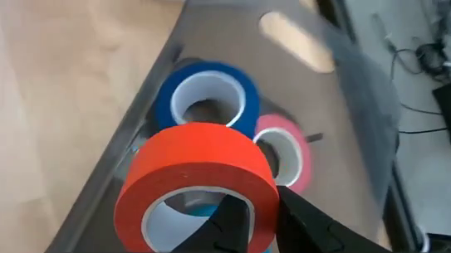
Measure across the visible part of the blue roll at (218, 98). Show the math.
Physical size ~ 5.8 cm
Edges: (159, 93), (259, 102)
Size in the image = sqrt((259 - 159)**2 + (102 - 93)**2) = 100 px
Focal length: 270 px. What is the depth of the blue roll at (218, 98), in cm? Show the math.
Distance from the camera = focal length * physical size / size in the image = 270 * 5.8 / 100 = 15.7 cm
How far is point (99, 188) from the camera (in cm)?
16.0
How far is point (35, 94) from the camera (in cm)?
15.4
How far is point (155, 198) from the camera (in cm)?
8.7
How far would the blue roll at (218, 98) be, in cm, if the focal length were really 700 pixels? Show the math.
Distance from the camera = focal length * physical size / size in the image = 700 * 5.8 / 100 = 40.6 cm
